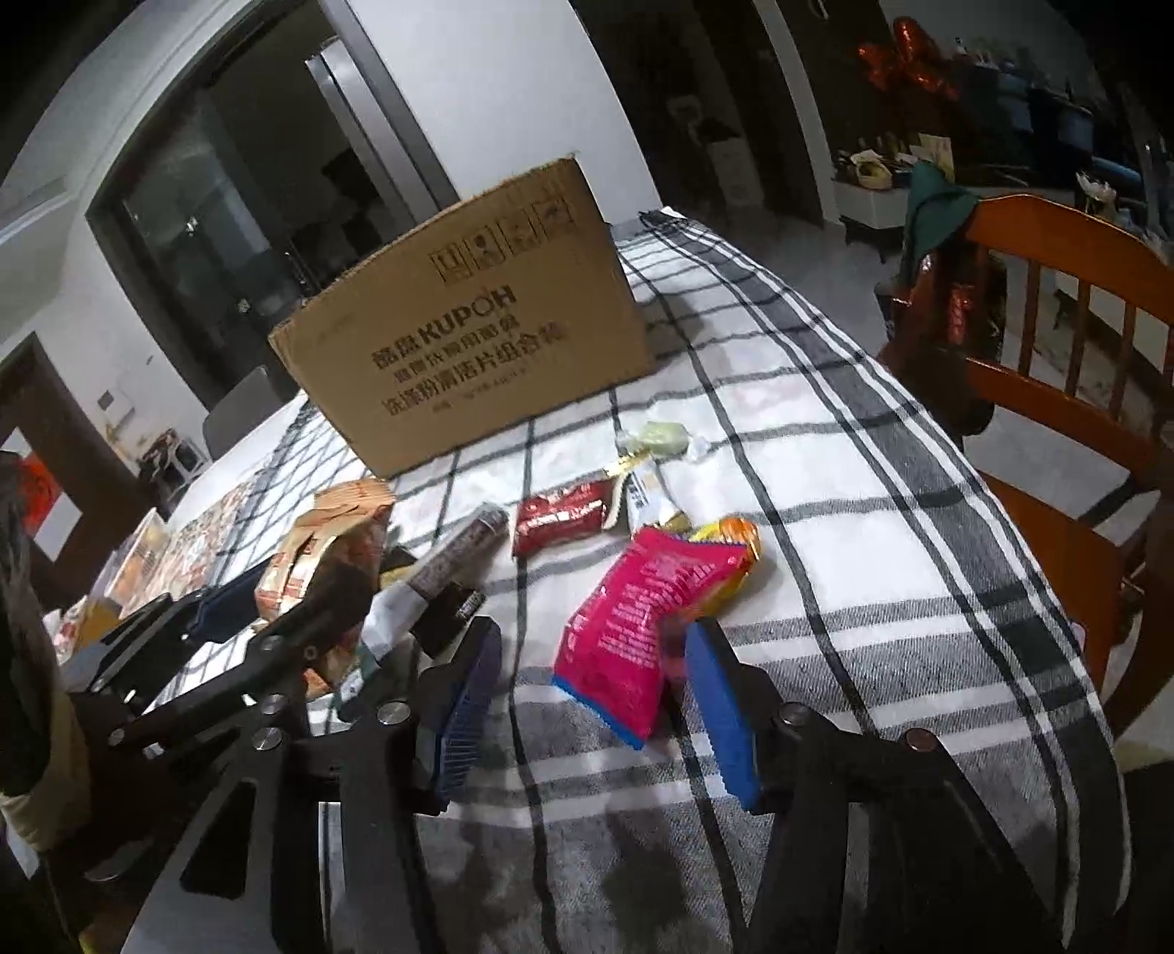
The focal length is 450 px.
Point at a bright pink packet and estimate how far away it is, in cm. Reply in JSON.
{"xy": [609, 654], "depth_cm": 14.0}
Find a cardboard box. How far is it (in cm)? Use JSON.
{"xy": [499, 312], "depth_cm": 24.9}
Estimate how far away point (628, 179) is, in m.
1.17
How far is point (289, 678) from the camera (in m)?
0.10
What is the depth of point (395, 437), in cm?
30.7
